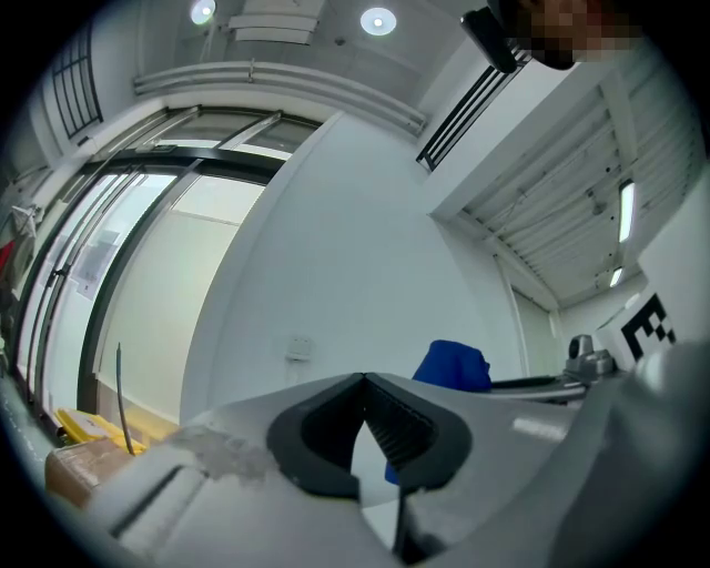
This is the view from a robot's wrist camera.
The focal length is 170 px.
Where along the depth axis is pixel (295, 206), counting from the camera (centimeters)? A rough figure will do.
The camera is 79 cm from pixel (295, 206).
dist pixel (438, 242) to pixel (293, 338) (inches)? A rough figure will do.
~46 in
